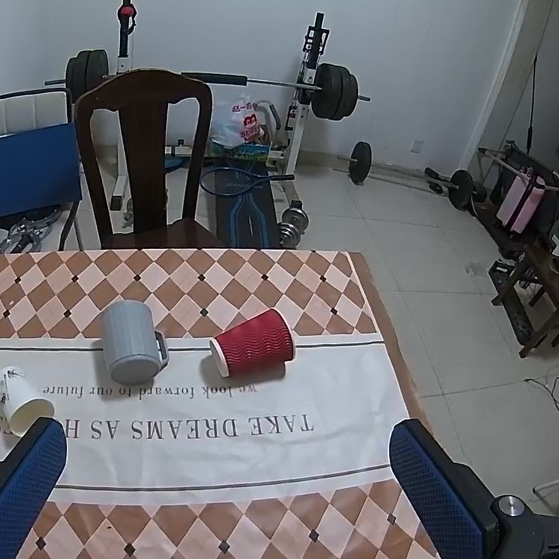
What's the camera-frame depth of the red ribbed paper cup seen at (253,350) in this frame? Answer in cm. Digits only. 57.9
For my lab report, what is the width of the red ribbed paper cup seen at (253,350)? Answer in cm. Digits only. 8.4
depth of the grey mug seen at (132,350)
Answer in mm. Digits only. 538
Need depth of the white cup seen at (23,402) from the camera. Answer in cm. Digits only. 46.7
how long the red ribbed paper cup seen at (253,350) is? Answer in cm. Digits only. 11.8
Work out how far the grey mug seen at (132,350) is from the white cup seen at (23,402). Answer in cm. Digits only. 17.4
